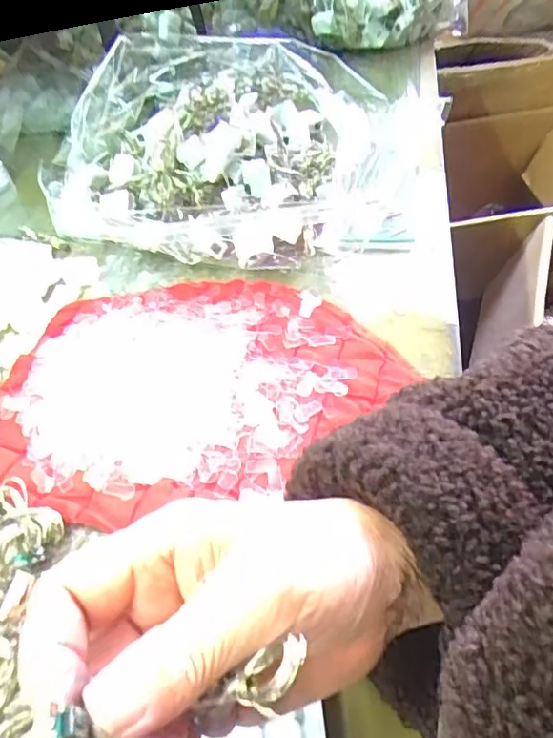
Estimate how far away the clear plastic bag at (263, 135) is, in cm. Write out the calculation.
Opposite edges: (37, 175), (419, 205)
Physical size ≈ 30.9 cm
Size in pixels = √((419 − 37)² + (205 − 175)²) = 383 px
Focal length ≈ 590 px
Depth = focal length × physical size / size in pixels = 590 × 30.9 / 383 = 47.6 cm
